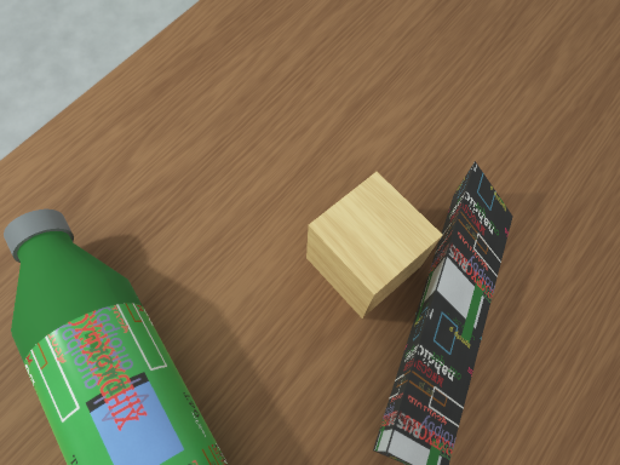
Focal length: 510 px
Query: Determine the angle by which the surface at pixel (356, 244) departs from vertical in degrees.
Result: 90
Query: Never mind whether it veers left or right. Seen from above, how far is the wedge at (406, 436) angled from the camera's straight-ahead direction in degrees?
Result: 18
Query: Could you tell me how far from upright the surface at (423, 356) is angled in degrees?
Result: 44
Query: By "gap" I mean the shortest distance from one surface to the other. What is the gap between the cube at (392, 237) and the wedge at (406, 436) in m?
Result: 0.005
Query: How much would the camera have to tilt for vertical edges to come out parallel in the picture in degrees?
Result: 67
